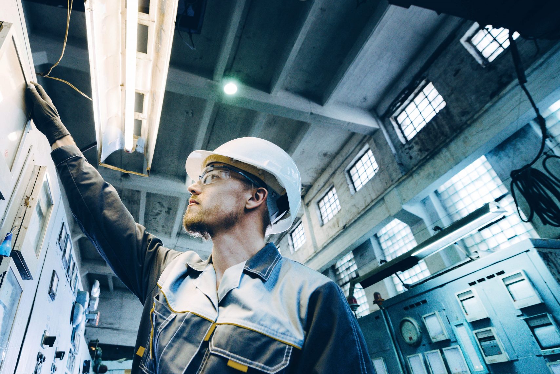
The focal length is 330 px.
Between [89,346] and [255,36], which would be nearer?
[255,36]

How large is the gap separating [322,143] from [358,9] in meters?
3.20

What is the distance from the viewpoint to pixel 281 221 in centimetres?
241

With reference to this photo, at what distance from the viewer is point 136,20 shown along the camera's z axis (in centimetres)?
209

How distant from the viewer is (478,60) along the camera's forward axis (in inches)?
222

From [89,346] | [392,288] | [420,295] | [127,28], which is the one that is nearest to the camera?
[127,28]

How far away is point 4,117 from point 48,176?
4.01ft

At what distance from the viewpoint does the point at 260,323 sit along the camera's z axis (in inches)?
46.9

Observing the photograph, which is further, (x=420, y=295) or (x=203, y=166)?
(x=420, y=295)

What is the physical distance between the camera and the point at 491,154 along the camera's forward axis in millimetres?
5417

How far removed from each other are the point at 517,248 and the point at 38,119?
435 centimetres

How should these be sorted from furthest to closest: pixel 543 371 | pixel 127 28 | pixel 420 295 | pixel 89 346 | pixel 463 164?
1. pixel 89 346
2. pixel 463 164
3. pixel 420 295
4. pixel 543 371
5. pixel 127 28

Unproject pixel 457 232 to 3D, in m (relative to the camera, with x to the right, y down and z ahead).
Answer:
(2.08, 0.54, 4.41)

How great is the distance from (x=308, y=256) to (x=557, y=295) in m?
6.08

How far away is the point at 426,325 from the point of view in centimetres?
432

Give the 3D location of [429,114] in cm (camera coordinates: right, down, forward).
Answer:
(258, -131, 640)

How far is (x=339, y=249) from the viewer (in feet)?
25.8

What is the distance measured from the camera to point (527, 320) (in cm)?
347

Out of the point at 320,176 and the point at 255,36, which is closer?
the point at 255,36

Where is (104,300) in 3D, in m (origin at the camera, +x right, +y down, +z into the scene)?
(-6.38, 4.10, 10.94)

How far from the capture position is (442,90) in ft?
20.3

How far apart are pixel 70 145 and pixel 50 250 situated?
62.2 inches

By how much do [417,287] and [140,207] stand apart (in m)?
6.77
